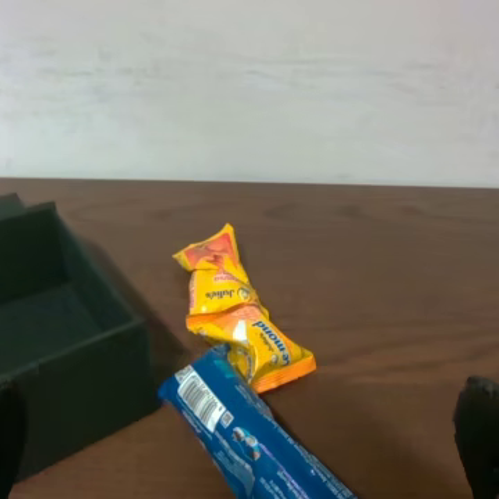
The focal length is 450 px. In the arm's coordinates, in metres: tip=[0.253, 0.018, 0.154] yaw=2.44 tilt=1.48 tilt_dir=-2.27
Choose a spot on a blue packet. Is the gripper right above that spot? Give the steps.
Blue packet: at (252, 437)
Where the gripper would land: below the picture
Gap right in the picture: about 0.007 m
Gap up in the picture: about 0.087 m
Picture right, in the arm's axes = (cos(yaw), sin(yaw)) = (cos(2.44), sin(2.44)) = (-0.764, 0.645)
Picture up, in the arm's axes = (-sin(yaw), cos(yaw)) = (-0.645, -0.764)
Move = gap right * picture right + gap up * picture up = 0.007 * (-0.764, 0.645) + 0.087 * (-0.645, -0.764) = (-0.061, -0.062) m
New position = tip + move = (0.253, 0.018) + (-0.061, -0.062) = (0.192, -0.044) m
Length of the move = sqrt((-0.061)^2 + (-0.062)^2) = 0.087 m
Lined up (within 0.02 m)? 0.087 >= 0.02, so no
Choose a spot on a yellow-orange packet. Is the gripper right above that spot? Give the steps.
Yellow-orange packet: at (237, 312)
Where the gripper would land: below the picture
Gap right in the picture: about -0.002 m
Gap up in the picture: about 0.192 m
Picture right, in the arm's axes = (cos(yaw), sin(yaw)) = (cos(2.44), sin(2.44)) = (-0.764, 0.645)
Picture up, in the arm's axes = (-sin(yaw), cos(yaw)) = (-0.645, -0.764)
Move = gap right * picture right + gap up * picture up = -0.002 * (-0.764, 0.645) + 0.192 * (-0.645, -0.764) = (-0.122, -0.148) m
New position = tip + move = (0.253, 0.018) + (-0.122, -0.148) = (0.131, -0.130) m
Length of the move = sqrt((-0.122)^2 + (-0.148)^2) = 0.192 m
Lined up (within 0.02 m)? 0.192 >= 0.02, so no
